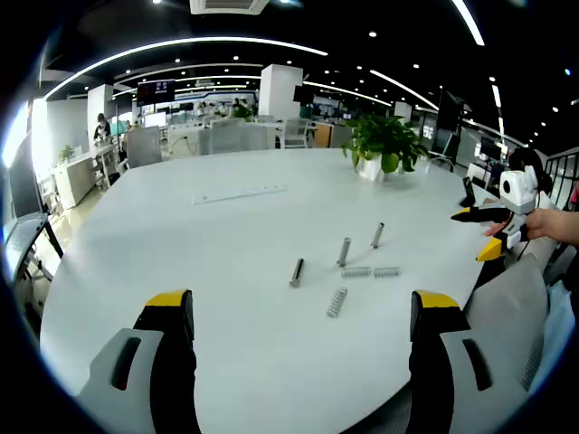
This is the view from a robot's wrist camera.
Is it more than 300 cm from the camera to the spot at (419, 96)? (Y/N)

Y

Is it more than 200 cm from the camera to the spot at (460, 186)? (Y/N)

N

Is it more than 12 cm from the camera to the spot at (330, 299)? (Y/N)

Y

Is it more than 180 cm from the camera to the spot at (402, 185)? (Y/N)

N

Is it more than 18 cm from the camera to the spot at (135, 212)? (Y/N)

Y

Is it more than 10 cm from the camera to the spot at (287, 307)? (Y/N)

Y

